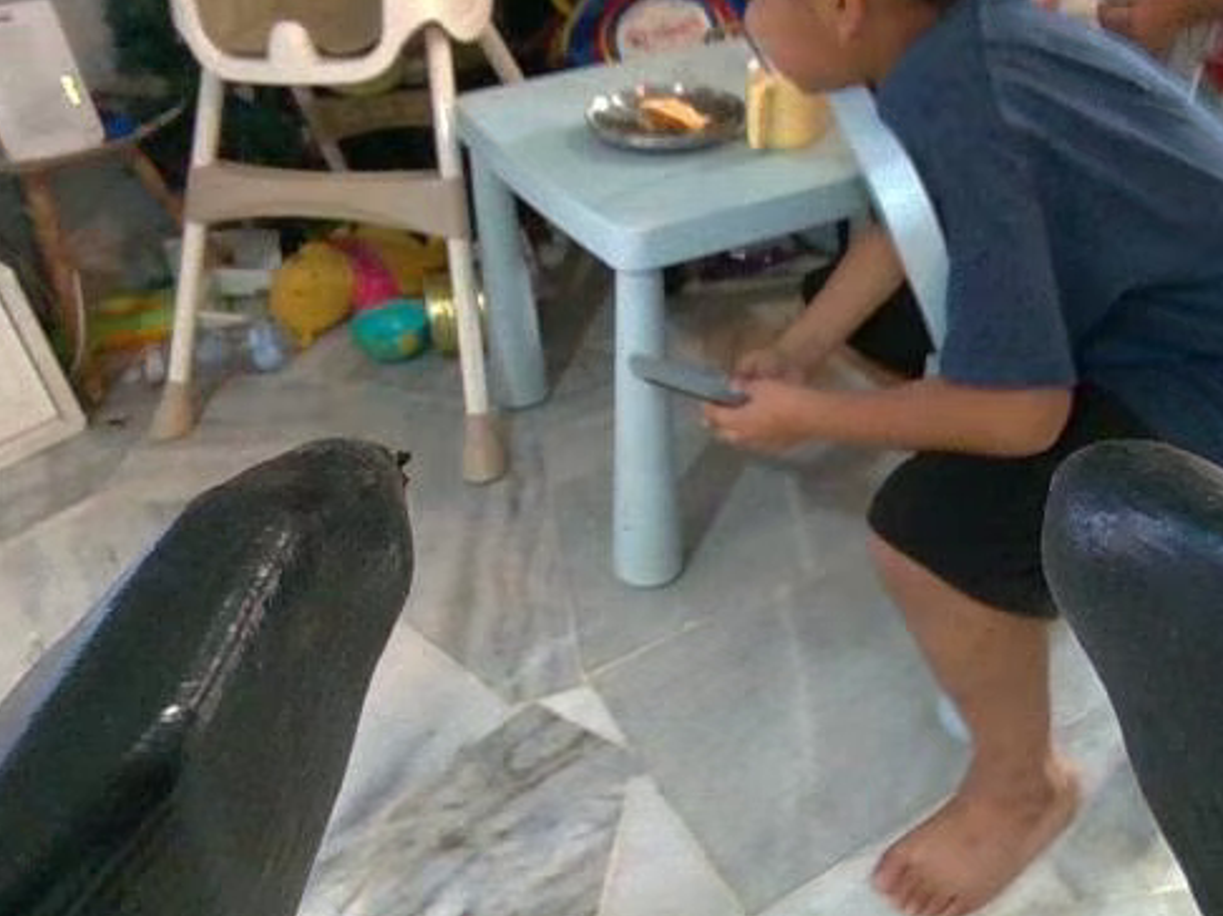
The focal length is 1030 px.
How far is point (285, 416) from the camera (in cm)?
149.2
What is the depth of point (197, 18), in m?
1.28
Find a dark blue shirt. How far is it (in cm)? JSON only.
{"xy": [1131, 260], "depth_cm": 68.7}
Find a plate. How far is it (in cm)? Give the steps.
Location: (617, 122)
Edge pixels: (587, 117), (743, 117)
Size in the image = 743 − 587 = 156 px
Actual size ≈ 16.9 cm
Depth = focal length × actual size / size in the image = 1030 × 16.9 / 156 = 111.6 cm
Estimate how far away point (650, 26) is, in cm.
143.9
